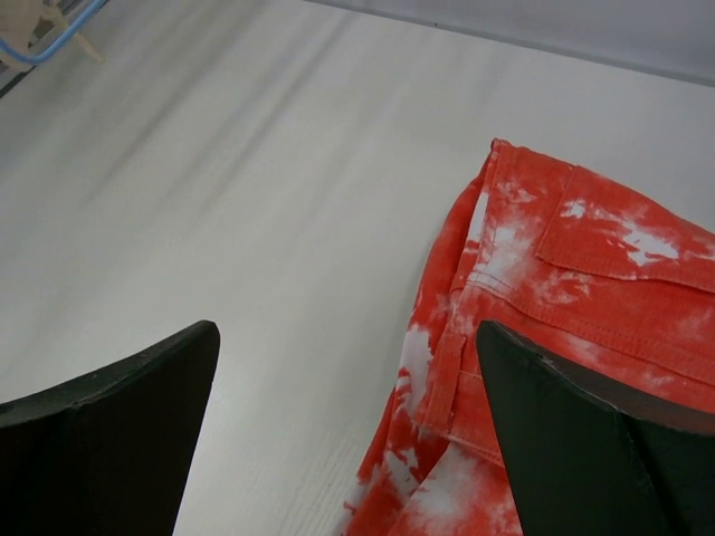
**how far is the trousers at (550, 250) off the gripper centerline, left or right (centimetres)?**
right by 12.5 cm

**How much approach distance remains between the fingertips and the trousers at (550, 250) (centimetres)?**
around 10.5 cm

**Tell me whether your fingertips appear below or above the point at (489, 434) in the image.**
above

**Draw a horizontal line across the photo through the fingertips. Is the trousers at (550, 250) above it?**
yes

